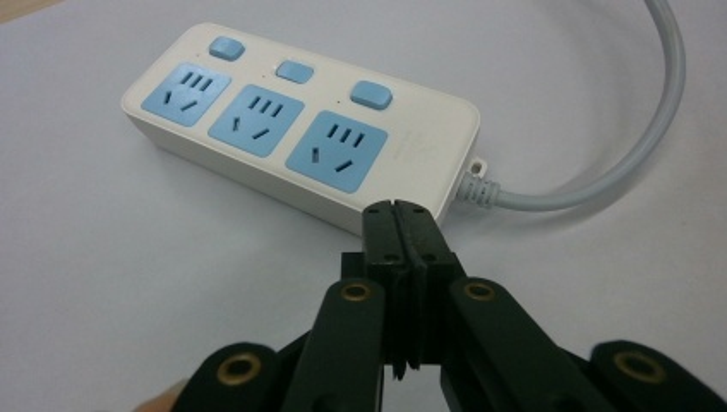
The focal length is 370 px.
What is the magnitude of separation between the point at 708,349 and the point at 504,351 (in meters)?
0.151

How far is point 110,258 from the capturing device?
0.578 ft

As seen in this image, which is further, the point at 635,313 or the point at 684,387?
the point at 635,313

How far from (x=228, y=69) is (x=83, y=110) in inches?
4.23

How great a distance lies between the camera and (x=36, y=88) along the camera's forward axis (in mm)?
234

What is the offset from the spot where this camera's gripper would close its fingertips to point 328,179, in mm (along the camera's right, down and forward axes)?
(-24, -18, 39)

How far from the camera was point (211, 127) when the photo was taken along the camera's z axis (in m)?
0.169

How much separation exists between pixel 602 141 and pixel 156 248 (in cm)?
23.1

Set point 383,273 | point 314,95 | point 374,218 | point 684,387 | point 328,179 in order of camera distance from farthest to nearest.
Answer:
1. point 314,95
2. point 328,179
3. point 374,218
4. point 383,273
5. point 684,387

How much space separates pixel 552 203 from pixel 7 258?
10.09 inches

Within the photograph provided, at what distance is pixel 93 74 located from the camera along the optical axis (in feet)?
0.775

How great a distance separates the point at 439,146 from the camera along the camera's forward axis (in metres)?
0.159

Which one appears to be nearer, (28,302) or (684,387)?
(684,387)

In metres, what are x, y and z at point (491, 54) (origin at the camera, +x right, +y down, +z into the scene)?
(0.077, -0.092, 0.225)

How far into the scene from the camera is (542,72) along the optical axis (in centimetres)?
21.6

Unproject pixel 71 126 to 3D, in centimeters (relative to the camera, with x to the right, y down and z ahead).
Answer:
(-17.2, -4.7, 21.7)

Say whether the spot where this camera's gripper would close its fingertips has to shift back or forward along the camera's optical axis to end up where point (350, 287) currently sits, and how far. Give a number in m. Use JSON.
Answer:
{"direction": "back", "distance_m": 0.040}

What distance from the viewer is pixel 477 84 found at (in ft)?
0.703

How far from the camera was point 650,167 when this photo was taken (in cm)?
18.5

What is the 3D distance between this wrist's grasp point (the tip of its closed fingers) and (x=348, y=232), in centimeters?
6.4

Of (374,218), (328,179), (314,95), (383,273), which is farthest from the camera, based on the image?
(314,95)

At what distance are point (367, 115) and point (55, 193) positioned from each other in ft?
0.560

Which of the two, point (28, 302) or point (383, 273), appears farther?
point (28, 302)

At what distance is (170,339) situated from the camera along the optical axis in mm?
159

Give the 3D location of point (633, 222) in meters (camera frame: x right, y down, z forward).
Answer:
(0.126, 0.007, 0.172)

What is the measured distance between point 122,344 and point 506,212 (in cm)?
18.2

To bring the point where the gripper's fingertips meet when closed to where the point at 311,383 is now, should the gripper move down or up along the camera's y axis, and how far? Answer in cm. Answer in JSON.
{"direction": "down", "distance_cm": 1.7}
